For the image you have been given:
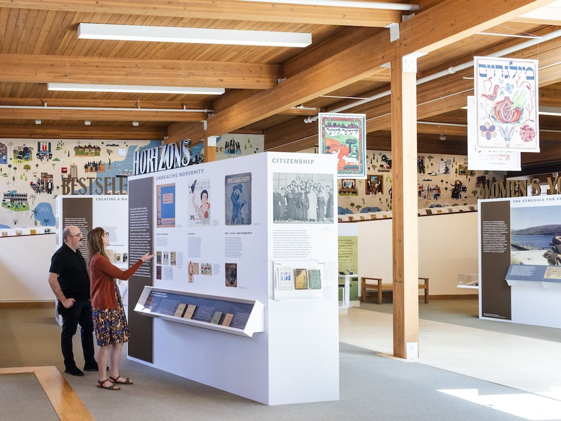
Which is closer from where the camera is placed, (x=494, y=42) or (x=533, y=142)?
(x=533, y=142)

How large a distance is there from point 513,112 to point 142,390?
15.5 feet

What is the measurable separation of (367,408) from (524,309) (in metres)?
7.05

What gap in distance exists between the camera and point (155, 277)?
803 centimetres

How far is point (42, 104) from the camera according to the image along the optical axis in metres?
13.9

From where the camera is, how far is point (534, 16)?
25.2ft

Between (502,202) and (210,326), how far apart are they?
302 inches

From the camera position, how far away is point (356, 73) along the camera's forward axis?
9.41 meters

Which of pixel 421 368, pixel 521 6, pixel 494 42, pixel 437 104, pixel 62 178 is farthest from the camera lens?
pixel 62 178

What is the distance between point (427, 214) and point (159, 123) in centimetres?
677

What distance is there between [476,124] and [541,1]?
1427 mm

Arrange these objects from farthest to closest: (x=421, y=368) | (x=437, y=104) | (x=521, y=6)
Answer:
(x=437, y=104)
(x=421, y=368)
(x=521, y=6)

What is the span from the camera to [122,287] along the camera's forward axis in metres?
12.1

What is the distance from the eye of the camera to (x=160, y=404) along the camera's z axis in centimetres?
616

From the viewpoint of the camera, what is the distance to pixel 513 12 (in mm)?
6672

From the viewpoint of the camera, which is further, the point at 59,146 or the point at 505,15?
the point at 59,146

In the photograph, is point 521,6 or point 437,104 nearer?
point 521,6

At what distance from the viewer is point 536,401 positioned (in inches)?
245

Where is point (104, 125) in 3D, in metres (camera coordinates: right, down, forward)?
(-4.19, -2.02, 17.08)

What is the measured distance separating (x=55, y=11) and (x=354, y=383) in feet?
18.3

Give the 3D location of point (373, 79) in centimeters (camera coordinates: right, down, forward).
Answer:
(149, -210, 1145)

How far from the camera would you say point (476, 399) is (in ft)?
20.6

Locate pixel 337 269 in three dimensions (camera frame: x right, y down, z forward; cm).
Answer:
(51, 53, 646)
